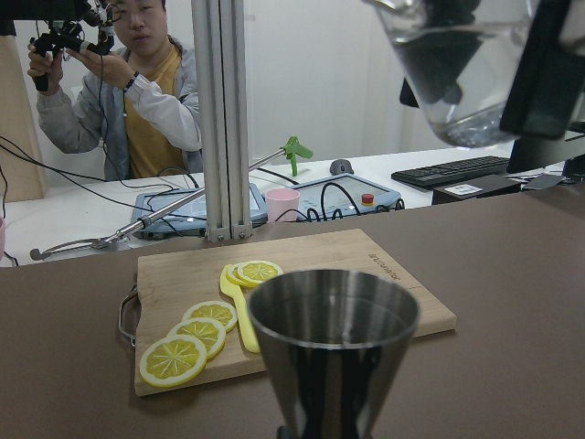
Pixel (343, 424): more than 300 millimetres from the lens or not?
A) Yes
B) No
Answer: B
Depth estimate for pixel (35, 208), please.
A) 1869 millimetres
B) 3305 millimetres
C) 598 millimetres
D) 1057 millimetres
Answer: D
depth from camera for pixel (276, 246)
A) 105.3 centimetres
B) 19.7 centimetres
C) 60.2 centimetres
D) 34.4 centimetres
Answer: C
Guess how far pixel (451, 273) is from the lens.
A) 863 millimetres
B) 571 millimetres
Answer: B
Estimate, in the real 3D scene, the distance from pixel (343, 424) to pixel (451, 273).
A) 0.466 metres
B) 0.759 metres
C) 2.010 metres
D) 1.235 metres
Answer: A
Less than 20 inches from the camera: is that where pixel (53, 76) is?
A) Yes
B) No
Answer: B
